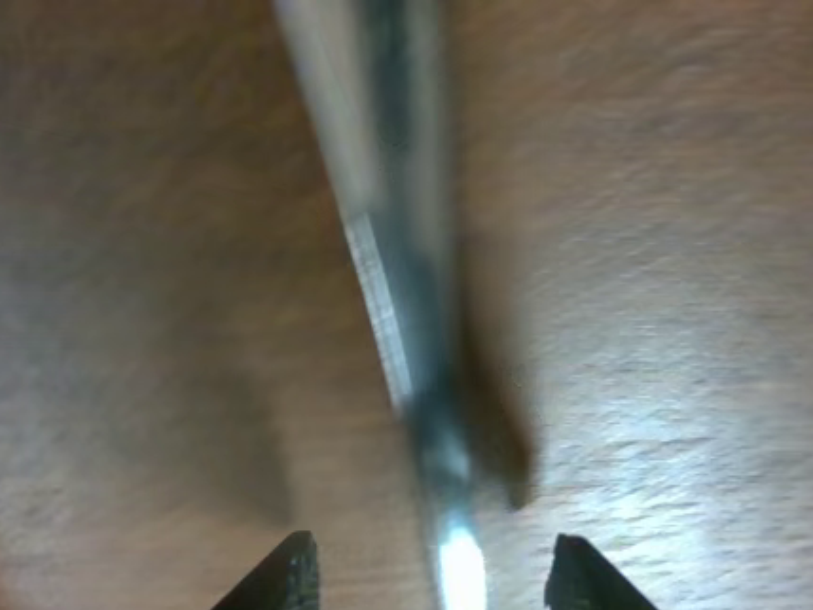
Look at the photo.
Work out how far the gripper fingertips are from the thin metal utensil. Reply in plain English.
Straight-line range from the fingertips to the thin metal utensil: 74 millimetres.
